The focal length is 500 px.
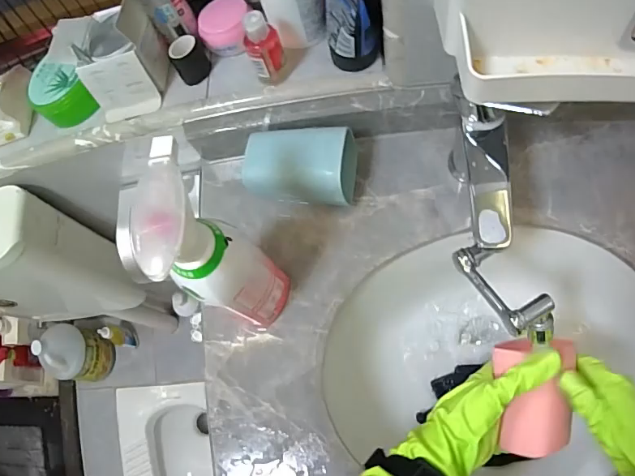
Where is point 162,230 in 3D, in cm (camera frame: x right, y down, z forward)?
(-9.7, -0.6, 30.3)

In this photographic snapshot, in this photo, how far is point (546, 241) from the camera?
56.4 cm

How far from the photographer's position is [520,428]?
0.398 m

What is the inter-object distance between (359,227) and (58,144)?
374 millimetres

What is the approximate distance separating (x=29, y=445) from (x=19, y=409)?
0.391ft

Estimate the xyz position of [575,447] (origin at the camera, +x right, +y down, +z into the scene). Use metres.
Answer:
(0.286, 0.235, 0.470)

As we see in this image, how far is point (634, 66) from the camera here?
32.2 cm

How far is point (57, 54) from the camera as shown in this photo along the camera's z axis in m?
0.449

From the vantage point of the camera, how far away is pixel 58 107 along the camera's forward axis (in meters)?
0.514

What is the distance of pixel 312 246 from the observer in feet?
1.685

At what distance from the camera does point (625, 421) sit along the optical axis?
333 mm

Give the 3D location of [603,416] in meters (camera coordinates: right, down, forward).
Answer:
(0.237, 0.148, 0.348)

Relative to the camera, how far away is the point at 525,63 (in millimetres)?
332

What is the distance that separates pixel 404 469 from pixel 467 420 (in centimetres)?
6.9

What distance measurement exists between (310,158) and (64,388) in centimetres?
126.9

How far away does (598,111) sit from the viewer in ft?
1.599
